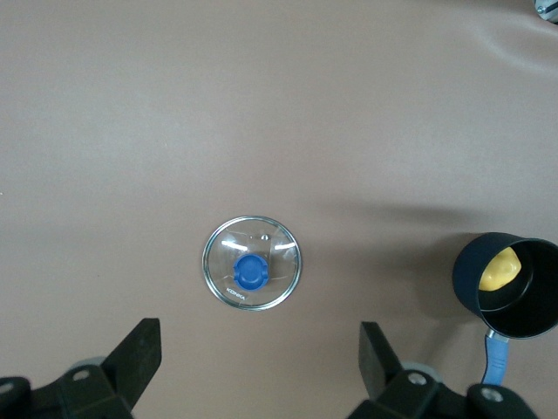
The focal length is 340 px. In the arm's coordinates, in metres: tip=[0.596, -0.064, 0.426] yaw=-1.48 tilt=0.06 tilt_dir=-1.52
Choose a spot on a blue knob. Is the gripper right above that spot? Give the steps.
Blue knob: at (250, 266)
Going straight down, the gripper lands at: (262, 227)
Offset right in the image: about -0.020 m
Offset up in the image: about -0.055 m
Image right, in the arm's axes = (cos(yaw), sin(yaw)) = (cos(-1.48), sin(-1.48)) = (0.091, -0.996)
Image up, in the arm's axes = (-sin(yaw), cos(yaw)) = (0.996, 0.091)
Move = offset right * image right + offset up * image up = -0.020 * (0.091, -0.996) + (-0.055) * (0.996, 0.091) = (-0.057, 0.015) m
New position = tip + move = (0.596, -0.064) + (-0.057, 0.015) = (0.539, -0.049) m
Length of the move = sqrt((-0.057)^2 + 0.015^2) = 0.059 m
Lined up (within 0.02 m)? 0.059 >= 0.02, so no
